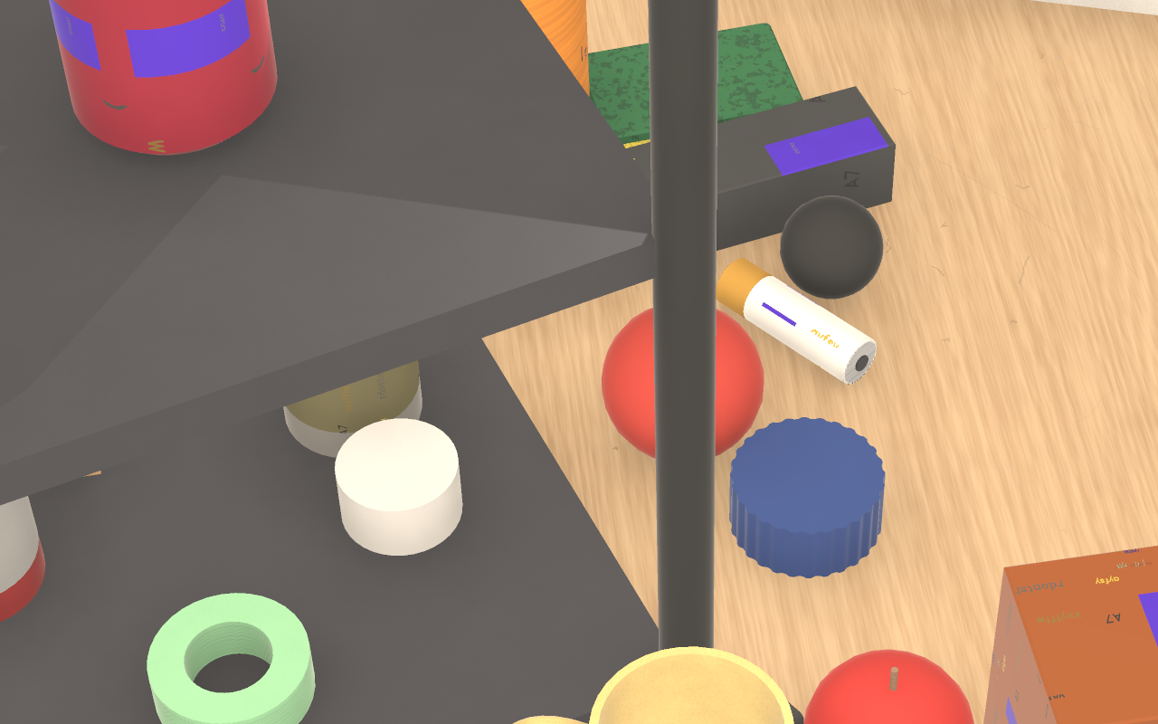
**Question:** distance camera the cap located at [399, 486]
In meters, please. Roughly is fine. Digits only.
**Answer:** 1.02

**Question:** depth of the battery located at [796, 320]
In meters, please. Roughly is fine. Digits only.
**Answer:** 1.10

**Question:** Check: the spot at pixel [843, 247] nearer than 0.9 m to camera?
**Answer:** no

**Question:** Can you estimate how far the spot at pixel [642, 332] is from the ball located at [831, 247] (meters)? Roughly is fine. Digits only.
**Answer:** 0.10

